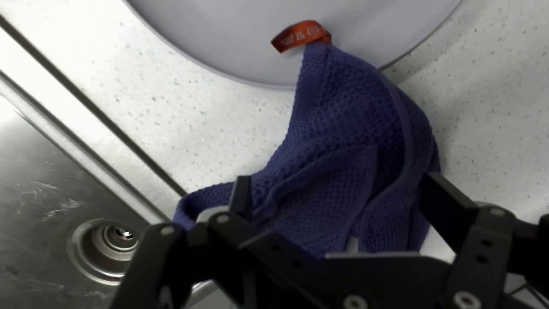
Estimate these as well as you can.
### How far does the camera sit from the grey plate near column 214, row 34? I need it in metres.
0.215 m

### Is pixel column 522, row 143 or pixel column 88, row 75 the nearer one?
pixel column 88, row 75

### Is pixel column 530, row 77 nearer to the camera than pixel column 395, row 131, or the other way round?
pixel column 395, row 131

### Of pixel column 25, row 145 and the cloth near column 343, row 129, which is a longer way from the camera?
pixel column 25, row 145

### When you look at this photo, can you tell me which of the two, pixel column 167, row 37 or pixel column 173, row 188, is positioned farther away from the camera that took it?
pixel column 173, row 188

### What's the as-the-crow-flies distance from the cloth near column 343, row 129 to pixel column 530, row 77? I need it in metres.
0.165 m

